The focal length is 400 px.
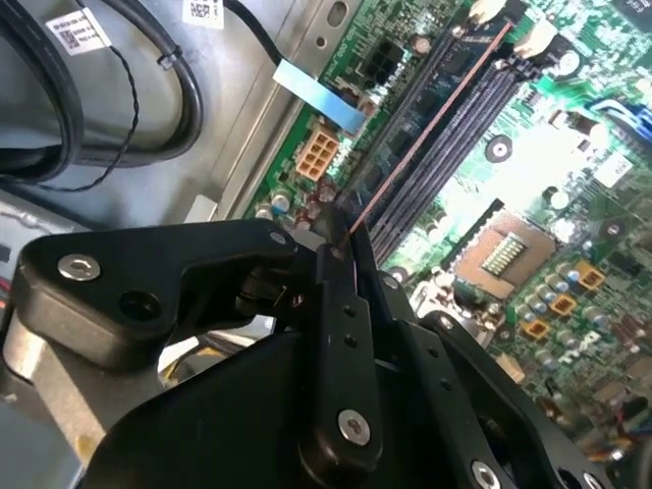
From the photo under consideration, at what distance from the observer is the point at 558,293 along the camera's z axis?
201mm

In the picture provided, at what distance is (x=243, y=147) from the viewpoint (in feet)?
0.59

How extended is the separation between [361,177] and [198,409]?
11.7 centimetres

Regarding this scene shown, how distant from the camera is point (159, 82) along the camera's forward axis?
0.546 feet

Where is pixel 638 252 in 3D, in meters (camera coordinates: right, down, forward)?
(0.156, 0.004, 0.199)

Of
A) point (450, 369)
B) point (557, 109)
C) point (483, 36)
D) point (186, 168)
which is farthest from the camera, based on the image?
point (186, 168)

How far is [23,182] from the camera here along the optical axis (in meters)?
0.15

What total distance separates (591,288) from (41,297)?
22.4 centimetres

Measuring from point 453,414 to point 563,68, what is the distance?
0.483 feet

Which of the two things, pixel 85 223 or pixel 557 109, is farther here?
pixel 85 223

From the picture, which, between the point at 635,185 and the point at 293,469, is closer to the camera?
the point at 293,469

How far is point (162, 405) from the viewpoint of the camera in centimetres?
6.0

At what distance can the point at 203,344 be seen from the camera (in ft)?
0.71

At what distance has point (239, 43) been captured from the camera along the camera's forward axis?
0.528ft

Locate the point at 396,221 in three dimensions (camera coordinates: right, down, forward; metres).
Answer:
(0.032, -0.010, 0.180)

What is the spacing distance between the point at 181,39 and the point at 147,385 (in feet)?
0.46

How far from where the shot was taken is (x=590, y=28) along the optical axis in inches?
5.92
